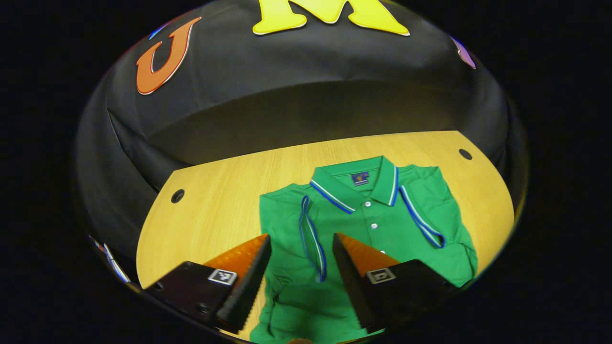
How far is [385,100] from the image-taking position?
26.0cm

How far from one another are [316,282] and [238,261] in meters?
0.113

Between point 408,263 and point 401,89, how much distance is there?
0.349 m

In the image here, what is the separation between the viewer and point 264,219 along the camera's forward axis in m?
0.230

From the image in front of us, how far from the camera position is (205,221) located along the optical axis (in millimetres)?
242

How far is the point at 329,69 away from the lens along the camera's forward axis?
216mm

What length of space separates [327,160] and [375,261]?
25.5 centimetres

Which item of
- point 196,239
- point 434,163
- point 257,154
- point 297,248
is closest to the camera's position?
point 297,248

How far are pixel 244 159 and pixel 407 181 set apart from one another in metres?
0.377

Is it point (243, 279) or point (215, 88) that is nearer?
point (243, 279)

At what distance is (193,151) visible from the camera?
1.174ft

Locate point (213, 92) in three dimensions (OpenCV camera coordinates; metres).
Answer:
(-0.199, -0.206, 0.239)

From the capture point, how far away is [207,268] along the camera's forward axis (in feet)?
0.209

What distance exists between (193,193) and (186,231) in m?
0.124

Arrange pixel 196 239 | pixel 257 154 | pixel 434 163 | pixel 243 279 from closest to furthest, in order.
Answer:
pixel 243 279, pixel 196 239, pixel 434 163, pixel 257 154

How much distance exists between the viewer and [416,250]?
0.137 metres

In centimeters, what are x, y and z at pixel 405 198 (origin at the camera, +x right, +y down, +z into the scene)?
(15.6, 3.9, 19.7)

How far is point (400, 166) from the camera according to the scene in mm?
262

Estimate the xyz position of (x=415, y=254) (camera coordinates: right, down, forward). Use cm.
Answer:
(14.4, 11.6, 13.4)

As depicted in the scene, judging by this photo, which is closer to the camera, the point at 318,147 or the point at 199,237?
the point at 199,237

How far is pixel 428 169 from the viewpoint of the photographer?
0.230 meters

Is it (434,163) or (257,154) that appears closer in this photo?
(434,163)

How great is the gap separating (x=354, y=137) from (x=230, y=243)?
36.8 cm
